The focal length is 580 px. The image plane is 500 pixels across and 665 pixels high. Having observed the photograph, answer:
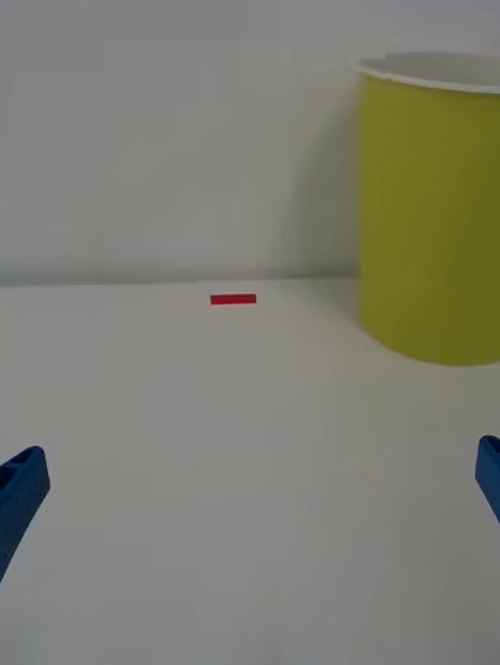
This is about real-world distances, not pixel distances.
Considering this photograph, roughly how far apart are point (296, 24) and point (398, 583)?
0.448m

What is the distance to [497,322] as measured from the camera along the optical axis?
1.527ft

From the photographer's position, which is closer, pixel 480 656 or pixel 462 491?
pixel 480 656

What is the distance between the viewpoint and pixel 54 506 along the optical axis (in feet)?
1.175

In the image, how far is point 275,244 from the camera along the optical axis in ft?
2.004

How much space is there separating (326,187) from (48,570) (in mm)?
423

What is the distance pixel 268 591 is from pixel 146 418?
0.164m

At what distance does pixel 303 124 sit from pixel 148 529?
389 mm

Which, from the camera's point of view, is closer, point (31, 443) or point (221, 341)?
point (31, 443)

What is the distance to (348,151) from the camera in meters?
0.559

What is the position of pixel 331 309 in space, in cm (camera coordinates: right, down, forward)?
(8.1, -2.4, 56.9)

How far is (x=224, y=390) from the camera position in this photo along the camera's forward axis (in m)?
0.460

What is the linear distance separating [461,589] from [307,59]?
440 millimetres

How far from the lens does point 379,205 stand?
1.479 ft

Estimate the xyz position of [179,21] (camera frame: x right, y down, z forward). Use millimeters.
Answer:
(-62, -272, 485)

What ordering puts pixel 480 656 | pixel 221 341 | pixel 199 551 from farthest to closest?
pixel 221 341, pixel 199 551, pixel 480 656

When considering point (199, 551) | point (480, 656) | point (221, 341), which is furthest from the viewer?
point (221, 341)

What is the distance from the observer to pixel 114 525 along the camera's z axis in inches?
13.66

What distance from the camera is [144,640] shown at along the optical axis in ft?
0.949

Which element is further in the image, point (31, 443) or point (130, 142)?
point (130, 142)

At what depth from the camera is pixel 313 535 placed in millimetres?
342

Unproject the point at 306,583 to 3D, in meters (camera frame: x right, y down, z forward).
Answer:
(0.030, 0.135, 0.316)

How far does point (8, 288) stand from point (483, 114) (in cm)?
47.5
